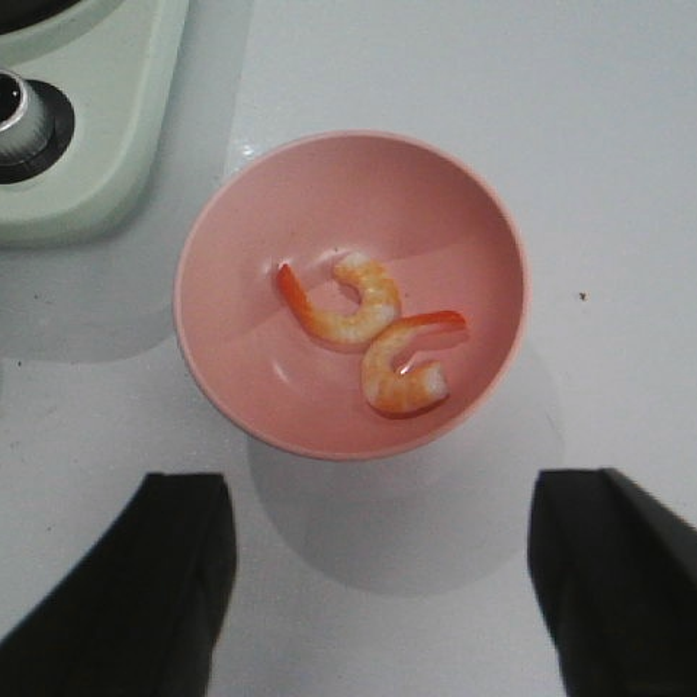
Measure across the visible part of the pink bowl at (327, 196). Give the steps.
Physical size: about 13.3 cm
Edge pixels: (229, 417), (472, 174)
Apparent size = sqrt((472 - 229)^2 + (417 - 174)^2) = 344 px
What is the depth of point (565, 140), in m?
0.354
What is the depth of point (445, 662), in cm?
27.8
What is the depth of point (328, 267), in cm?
32.4
